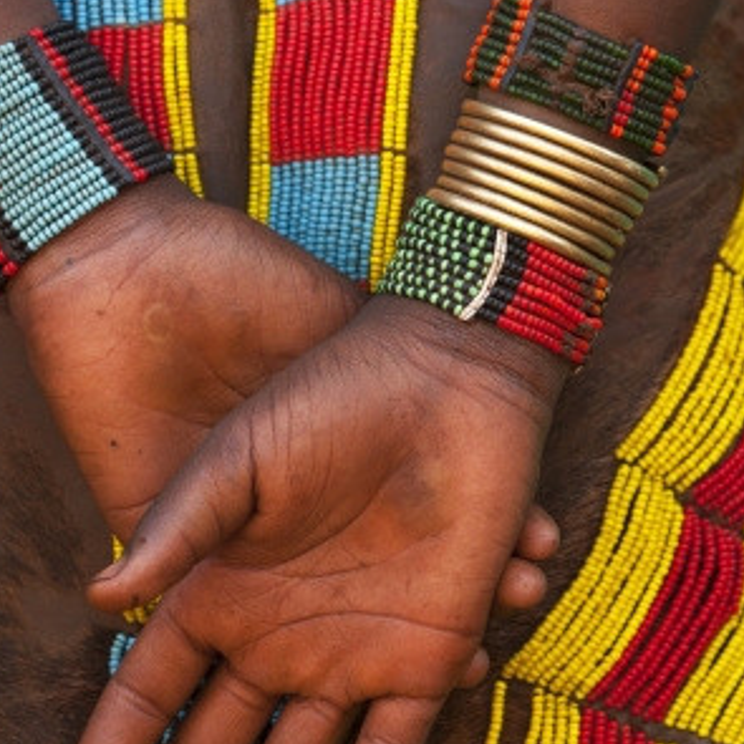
How far away from the viewer does the beaded bracelet at (21, 147) sit in centimetres? Tell me briefly.
Answer: Maybe 94.9 centimeters.
Looking at this photo, what's the depth of the metal bangle stack at (543, 185) in centimetres? Tell me briefly.
Answer: 94.4 centimeters, roughly.
Depth of the spot at pixel (18, 31) from the viewer in centimetres? Tell me briefly.
Answer: Approximately 96.4 centimeters.
What's the distance from my viewpoint to the spot at pixel (503, 654) in centimetres? Tell me briefly.
Answer: 99.0 centimeters.
What distance separates the spot at pixel (465, 611) from the camera in centimetres? Tell me briefly.
Answer: 91.4 centimeters.
please estimate depth for the spot at pixel (228, 515)
Measure in centimetres. Tell me briefly.
Answer: Approximately 89.2 centimeters.
Please estimate how far the metal bangle stack at (543, 185) lies from the beaded bracelet at (21, 147). Measure in centimetres. Tell me briefly.
Answer: 15.2 centimeters
